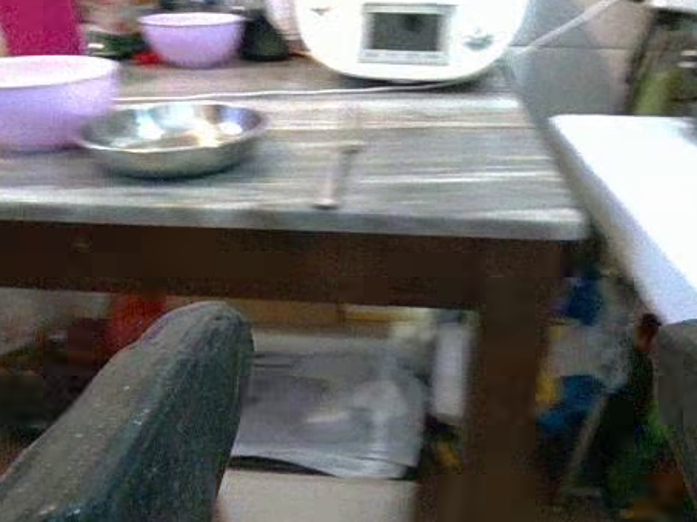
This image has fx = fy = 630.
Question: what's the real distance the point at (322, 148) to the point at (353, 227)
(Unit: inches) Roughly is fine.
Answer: Approximately 6 inches

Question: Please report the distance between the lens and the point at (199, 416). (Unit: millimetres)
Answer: Approximately 78 millimetres

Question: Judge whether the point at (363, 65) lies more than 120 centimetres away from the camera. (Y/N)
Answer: N

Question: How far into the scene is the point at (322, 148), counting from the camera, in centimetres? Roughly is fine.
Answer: Approximately 56 centimetres

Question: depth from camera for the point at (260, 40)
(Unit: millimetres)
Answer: Approximately 947 millimetres

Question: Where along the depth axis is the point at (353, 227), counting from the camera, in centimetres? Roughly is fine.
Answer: Approximately 44 centimetres

